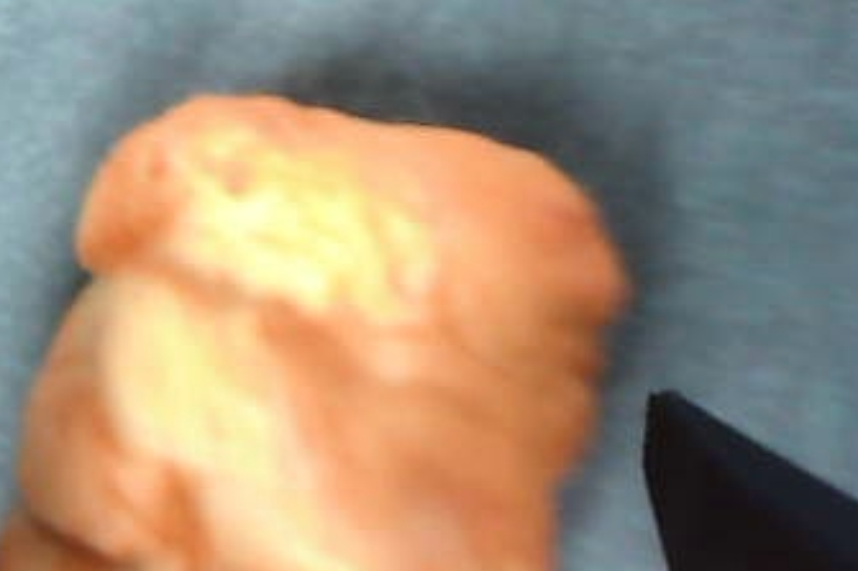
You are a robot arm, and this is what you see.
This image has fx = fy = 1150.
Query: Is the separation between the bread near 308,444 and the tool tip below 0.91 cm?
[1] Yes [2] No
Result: [2] No
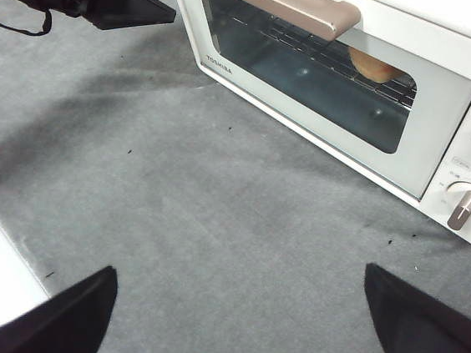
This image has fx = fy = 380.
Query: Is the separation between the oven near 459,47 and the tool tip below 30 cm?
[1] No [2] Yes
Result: [2] Yes
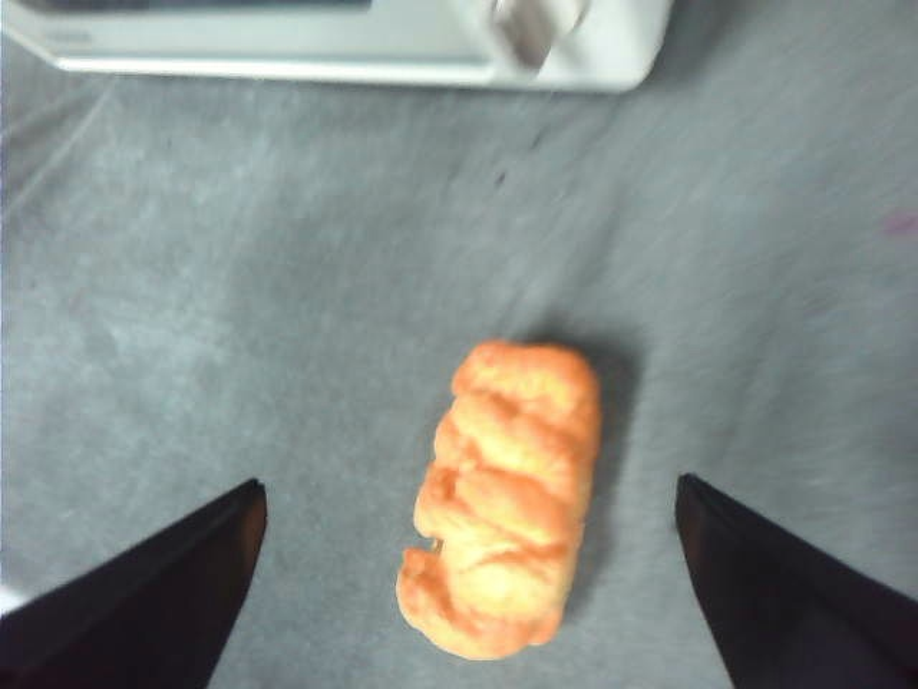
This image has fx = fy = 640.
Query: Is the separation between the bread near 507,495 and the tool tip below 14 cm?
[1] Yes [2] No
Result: [1] Yes
